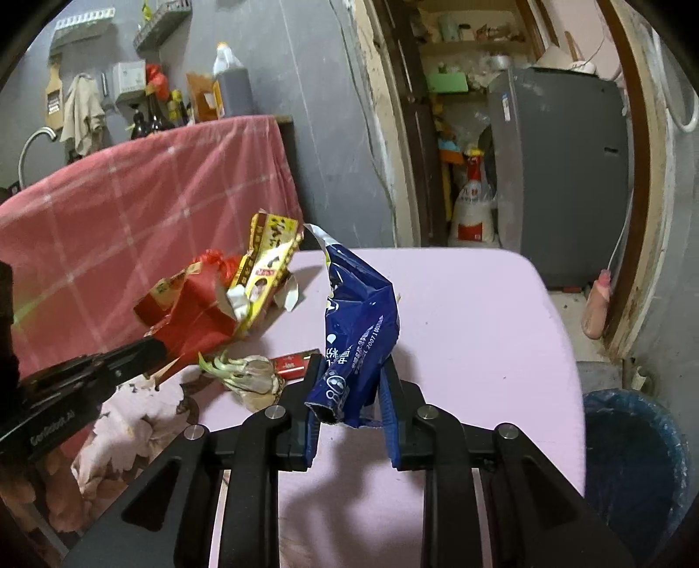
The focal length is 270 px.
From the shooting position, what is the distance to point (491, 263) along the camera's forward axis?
0.262 metres

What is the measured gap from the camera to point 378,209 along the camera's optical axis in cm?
61.2

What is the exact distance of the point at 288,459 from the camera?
2.46 inches

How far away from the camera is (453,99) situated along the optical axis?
3.993 feet

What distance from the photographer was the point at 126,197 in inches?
9.83

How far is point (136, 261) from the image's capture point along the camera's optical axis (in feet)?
0.915

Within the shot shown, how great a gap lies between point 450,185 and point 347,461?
4.937ft

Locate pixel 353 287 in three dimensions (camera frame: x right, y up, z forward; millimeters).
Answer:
(4, 2, 141)

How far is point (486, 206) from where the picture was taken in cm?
125.5

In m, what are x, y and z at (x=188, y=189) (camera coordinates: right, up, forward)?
(-0.244, 0.157, 0.342)

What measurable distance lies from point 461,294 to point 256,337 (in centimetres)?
19.4

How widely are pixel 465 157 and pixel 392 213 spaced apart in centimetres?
98.8

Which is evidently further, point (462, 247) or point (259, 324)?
point (462, 247)

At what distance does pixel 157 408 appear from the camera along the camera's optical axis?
0.171 metres

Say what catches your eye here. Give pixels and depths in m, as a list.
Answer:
- blue bag [358,323]: 0.112 m
- small red pack [293,362]: 0.188 m
- table [480,315]: 0.199 m

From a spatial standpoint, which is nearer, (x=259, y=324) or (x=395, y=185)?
(x=259, y=324)

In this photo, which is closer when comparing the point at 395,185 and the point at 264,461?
the point at 264,461

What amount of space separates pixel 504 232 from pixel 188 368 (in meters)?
1.277
